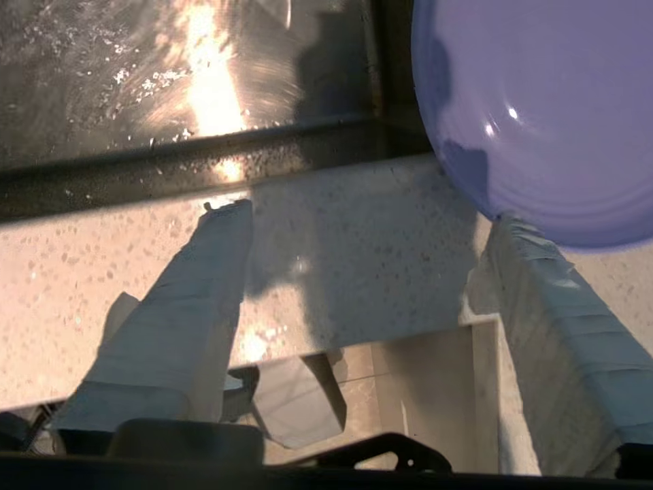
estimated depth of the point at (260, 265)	24.6 cm
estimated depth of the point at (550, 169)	24.0 cm
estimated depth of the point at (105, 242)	22.8 cm
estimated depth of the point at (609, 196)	23.8 cm
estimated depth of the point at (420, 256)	25.1 cm
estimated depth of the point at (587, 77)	23.2 cm
